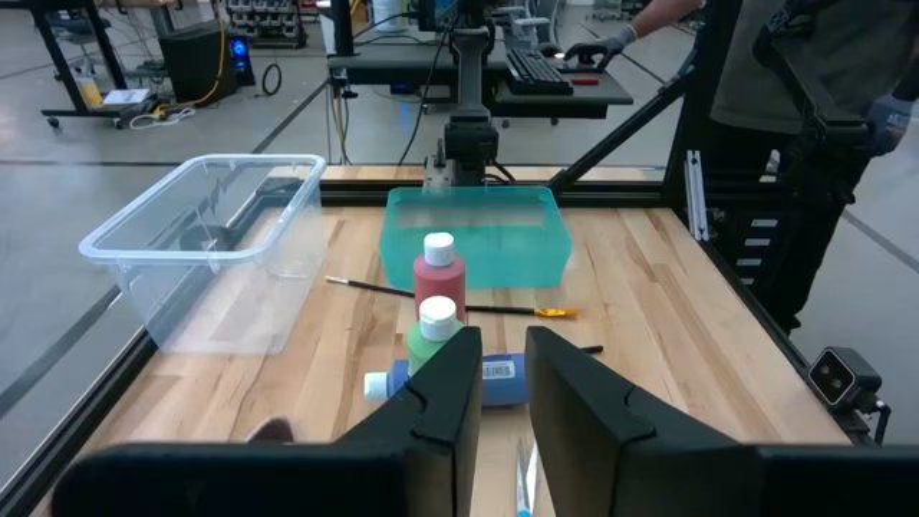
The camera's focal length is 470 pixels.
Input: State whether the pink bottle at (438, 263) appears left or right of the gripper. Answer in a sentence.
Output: Measured against the claw, the pink bottle at (438, 263) lies left.
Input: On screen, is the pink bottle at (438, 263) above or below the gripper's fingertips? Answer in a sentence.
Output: The pink bottle at (438, 263) appears above the gripper's fingertips in the photo.
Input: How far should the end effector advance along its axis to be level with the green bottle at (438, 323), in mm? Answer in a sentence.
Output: In the gripper's forward direction, the gap from the tips to the green bottle at (438, 323) measures 203mm.
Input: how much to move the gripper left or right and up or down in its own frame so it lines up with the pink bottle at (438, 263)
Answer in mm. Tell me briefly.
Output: You'd move 34mm left and 89mm down.
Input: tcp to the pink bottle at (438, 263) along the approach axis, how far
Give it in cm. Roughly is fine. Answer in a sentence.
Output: To be level with the pink bottle at (438, 263), the gripper must still advance 30cm.
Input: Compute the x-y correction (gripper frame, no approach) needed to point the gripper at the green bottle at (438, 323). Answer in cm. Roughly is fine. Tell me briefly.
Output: Go 3cm left and 10cm down.
